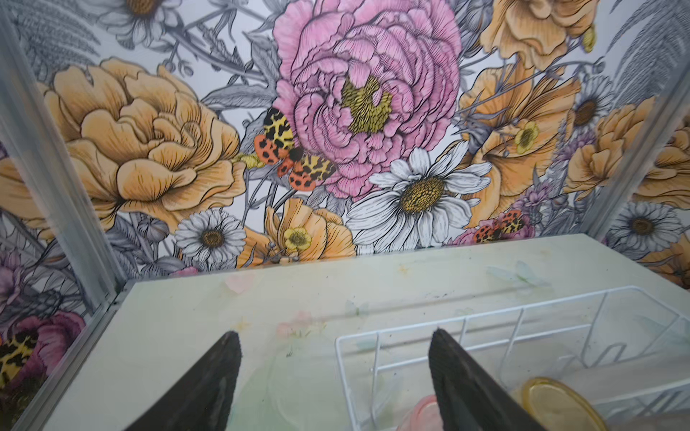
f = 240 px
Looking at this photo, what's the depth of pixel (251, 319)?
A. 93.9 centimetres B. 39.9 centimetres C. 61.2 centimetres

B. 39.9 centimetres

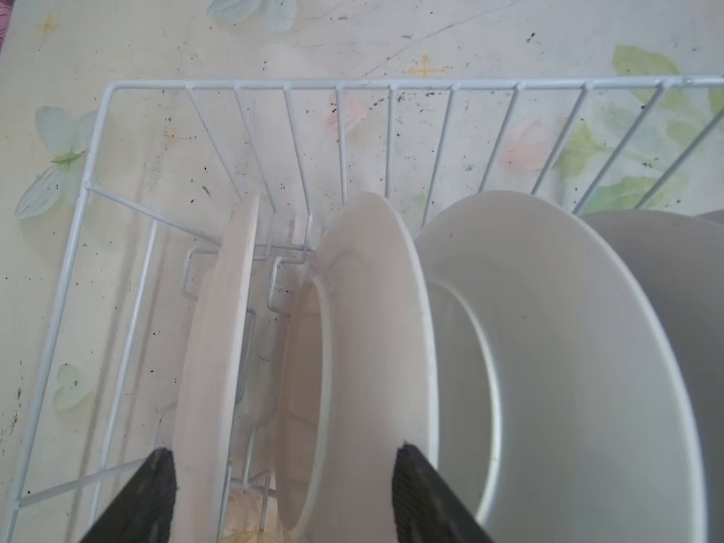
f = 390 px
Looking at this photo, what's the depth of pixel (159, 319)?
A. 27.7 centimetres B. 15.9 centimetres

A. 27.7 centimetres

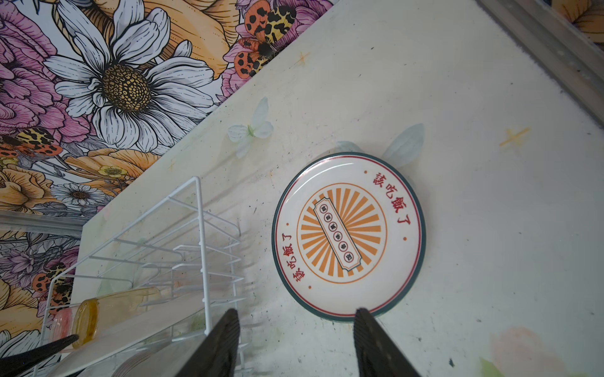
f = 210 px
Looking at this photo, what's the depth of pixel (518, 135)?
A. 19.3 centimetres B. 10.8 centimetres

A. 19.3 centimetres

